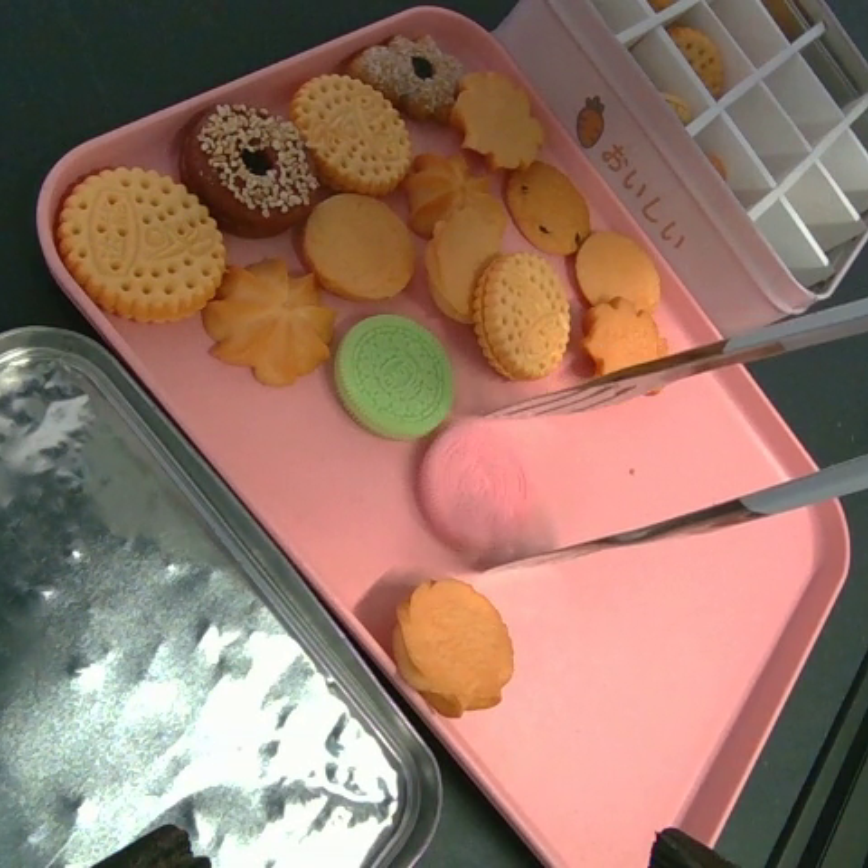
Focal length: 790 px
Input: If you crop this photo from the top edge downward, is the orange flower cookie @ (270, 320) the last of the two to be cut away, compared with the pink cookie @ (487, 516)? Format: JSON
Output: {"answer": "no"}
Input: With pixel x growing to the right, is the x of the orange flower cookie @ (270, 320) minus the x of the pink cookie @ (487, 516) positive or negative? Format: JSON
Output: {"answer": "negative"}
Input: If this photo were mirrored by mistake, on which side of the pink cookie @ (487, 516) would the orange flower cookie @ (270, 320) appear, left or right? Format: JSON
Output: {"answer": "right"}
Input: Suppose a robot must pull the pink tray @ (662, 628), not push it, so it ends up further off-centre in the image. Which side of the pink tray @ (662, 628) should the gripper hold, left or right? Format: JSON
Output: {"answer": "right"}
